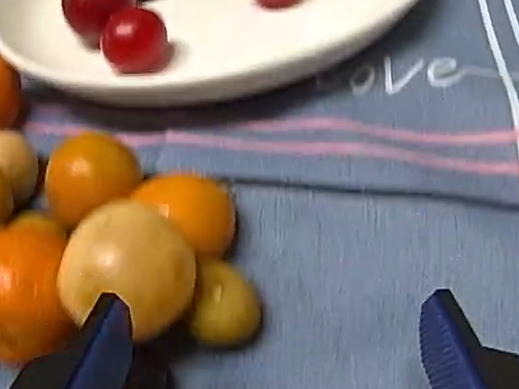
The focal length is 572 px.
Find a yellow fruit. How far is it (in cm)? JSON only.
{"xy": [125, 267], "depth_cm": 14.0}
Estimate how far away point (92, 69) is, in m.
0.271
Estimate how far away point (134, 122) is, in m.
0.249
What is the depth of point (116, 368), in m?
0.104
